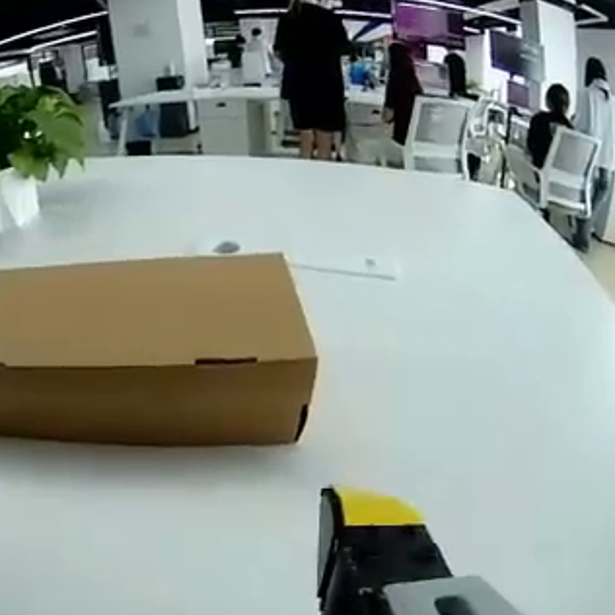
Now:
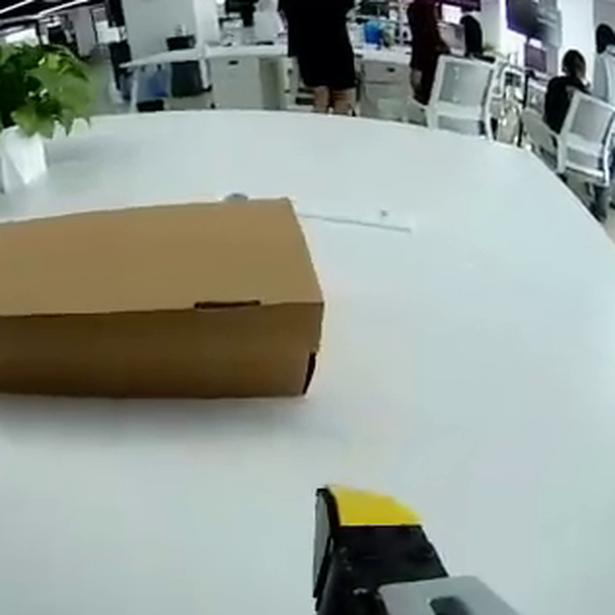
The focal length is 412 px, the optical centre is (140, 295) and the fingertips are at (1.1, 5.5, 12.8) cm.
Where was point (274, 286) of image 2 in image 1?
[269, 342]
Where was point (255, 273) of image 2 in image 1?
[251, 329]
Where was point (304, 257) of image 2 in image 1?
[298, 313]
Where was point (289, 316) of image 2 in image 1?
[284, 371]
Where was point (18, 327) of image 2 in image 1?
[22, 377]
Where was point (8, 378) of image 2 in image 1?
[9, 423]
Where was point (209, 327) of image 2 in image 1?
[207, 382]
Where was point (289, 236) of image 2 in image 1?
[282, 292]
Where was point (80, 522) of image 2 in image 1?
[82, 564]
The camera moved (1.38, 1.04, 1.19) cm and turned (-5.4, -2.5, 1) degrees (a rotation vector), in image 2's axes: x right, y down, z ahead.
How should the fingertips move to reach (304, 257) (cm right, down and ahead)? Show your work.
Match in image 1: (298, 313)
Lens distortion: too large to triangulate
Depth ~ 26.8 cm
Right of the camera ~ 11.4 cm
Down from the camera ~ -2.6 cm
From the fingertips = (right, down, depth) - fingertips = (11.4, -2.6, 26.8) - (1.1, 5.5, 12.8) = (10.3, -8.1, 14.0) cm
If I closed now, would that point be between the fingertips? no
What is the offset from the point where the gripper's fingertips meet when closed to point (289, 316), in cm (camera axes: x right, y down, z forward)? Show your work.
Match in image 1: (284, 371)
Lens distortion: small
Corrected for the turn = (284, 371) rotated by (5.4, 2.5, -1) degrees = (304, 330)
Parallax in x = 304 - 289 = 15 px
Pixels from centre = 304 - 140 = 164 px
Depth = (focal length * move right - pixels from centre * move ahead) / parallax = (412 * 1.38 - 164 * 1.19) / 15 = (568.56 - 195.16) / 15 = 373.4 / 15 = 24.9 cm
Right of the camera ~ 9.4 cm
Down from the camera ~ 1.3 cm
From the fingertips = (right, down, depth) - fingertips = (9.4, 1.3, 24.9) - (1.1, 5.5, 12.8) = (8.3, -4.2, 12.1) cm
If I closed now, would that point be between the fingertips? no
